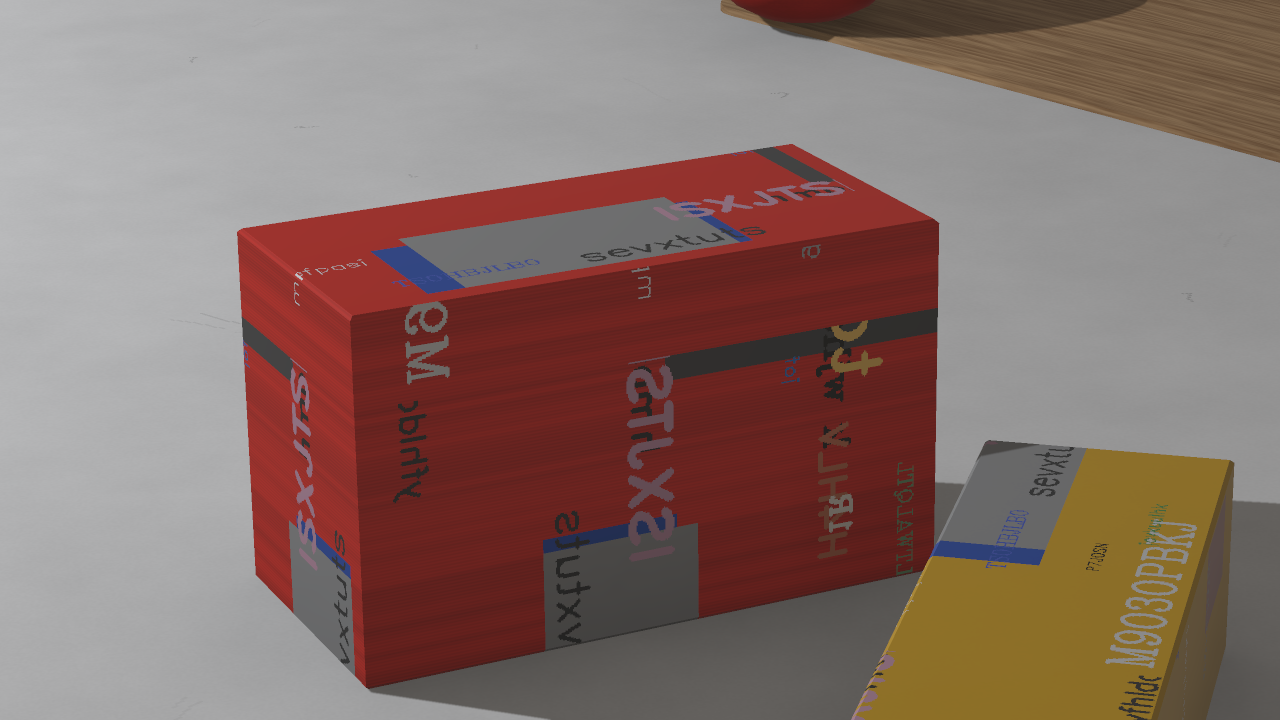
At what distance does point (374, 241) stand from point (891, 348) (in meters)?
0.103

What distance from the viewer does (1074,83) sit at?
1.053 metres

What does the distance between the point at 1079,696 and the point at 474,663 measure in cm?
14.7

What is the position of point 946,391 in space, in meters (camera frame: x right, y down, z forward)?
(0.070, 0.007, 0.817)

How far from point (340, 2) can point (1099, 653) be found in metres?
0.625

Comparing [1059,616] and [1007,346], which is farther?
[1007,346]

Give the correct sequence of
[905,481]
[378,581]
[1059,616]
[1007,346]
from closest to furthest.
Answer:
1. [1059,616]
2. [378,581]
3. [905,481]
4. [1007,346]

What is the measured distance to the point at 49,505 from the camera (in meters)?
0.759

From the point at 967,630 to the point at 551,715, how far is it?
0.317ft

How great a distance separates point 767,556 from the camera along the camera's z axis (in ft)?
2.300

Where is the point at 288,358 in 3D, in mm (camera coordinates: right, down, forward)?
(-67, 0, 680)

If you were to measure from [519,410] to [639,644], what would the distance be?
0.055m

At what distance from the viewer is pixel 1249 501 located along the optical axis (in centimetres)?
75.2

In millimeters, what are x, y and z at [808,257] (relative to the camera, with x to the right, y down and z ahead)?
(32, -20, 684)

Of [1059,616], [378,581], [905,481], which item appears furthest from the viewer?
[905,481]

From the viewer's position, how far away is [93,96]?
3.485 feet

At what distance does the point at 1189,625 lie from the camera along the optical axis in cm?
60.7

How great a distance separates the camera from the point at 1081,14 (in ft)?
3.703

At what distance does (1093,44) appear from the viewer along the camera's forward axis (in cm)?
109.4

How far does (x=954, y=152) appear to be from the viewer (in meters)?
0.996

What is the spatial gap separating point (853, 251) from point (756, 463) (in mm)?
45

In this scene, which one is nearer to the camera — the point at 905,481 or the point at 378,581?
the point at 378,581
